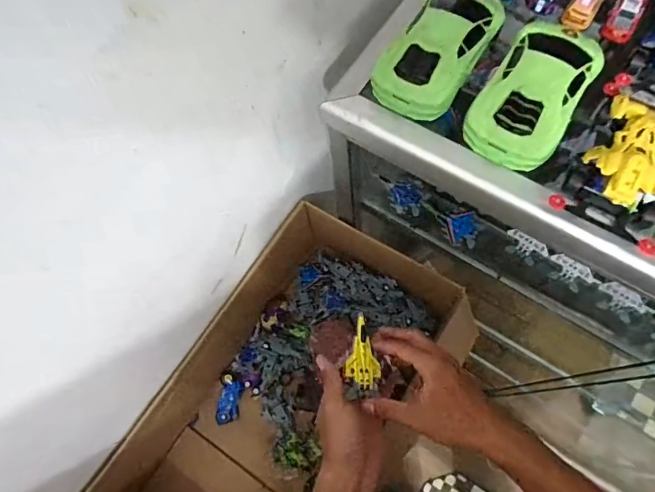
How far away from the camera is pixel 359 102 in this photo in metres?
0.42

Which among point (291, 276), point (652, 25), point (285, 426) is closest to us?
point (652, 25)

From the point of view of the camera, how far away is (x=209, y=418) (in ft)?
2.47

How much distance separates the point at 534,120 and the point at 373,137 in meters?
0.14

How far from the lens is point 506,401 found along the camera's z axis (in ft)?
4.02

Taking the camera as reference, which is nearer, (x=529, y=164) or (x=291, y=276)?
(x=529, y=164)

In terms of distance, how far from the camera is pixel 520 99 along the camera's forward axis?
369 mm

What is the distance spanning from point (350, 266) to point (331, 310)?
8.1 centimetres

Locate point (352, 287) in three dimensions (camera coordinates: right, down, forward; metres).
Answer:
(0.042, 0.070, 0.731)

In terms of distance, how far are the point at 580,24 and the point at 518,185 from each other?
193mm

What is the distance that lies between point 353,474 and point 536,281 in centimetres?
36.5

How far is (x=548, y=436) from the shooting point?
1189mm

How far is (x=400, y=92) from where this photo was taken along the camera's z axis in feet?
1.29

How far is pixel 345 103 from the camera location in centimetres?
42.9

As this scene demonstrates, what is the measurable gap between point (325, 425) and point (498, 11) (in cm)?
43.0

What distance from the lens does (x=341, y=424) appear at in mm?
414

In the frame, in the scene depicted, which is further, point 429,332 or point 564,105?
point 429,332

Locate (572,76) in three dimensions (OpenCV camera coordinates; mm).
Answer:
(212, -147, 373)

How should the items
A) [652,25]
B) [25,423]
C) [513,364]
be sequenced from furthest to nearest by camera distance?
1. [513,364]
2. [25,423]
3. [652,25]

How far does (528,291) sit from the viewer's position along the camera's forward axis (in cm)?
60.4

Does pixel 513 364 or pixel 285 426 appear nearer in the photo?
pixel 285 426

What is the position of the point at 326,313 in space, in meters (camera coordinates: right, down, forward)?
(-0.001, 0.114, 0.744)

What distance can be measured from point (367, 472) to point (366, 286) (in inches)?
13.88
